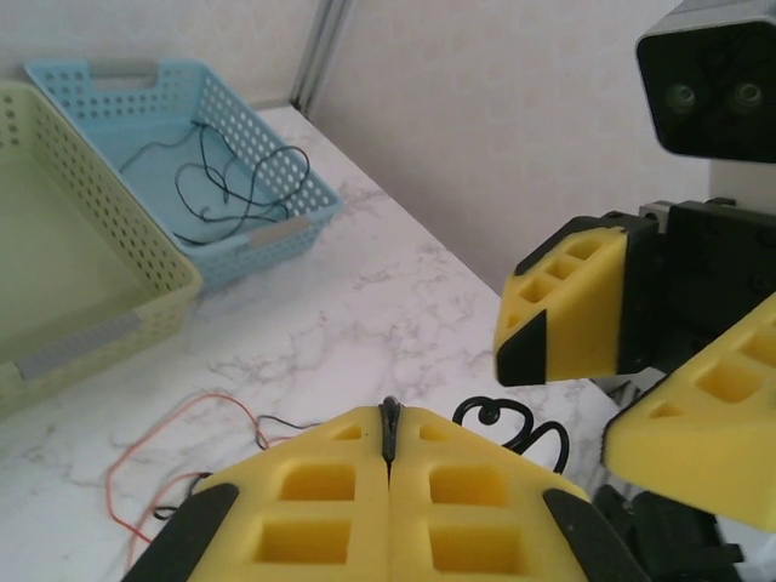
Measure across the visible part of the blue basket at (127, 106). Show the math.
Actual size ≈ 30.1 cm
Opposite edges: (121, 61), (285, 259)
Apparent size = √((285 − 121)² + (259 − 61)²) = 257 px
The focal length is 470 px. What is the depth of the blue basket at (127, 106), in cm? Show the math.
Distance = focal length × actual size / apparent size = 470 × 30.1 / 257 = 55.0 cm
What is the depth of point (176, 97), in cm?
61.5
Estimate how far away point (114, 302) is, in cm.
43.9
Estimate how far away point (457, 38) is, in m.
0.67
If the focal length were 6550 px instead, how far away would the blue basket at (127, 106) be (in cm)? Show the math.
Distance = focal length × actual size / apparent size = 6550 × 30.1 / 257 = 767.1 cm
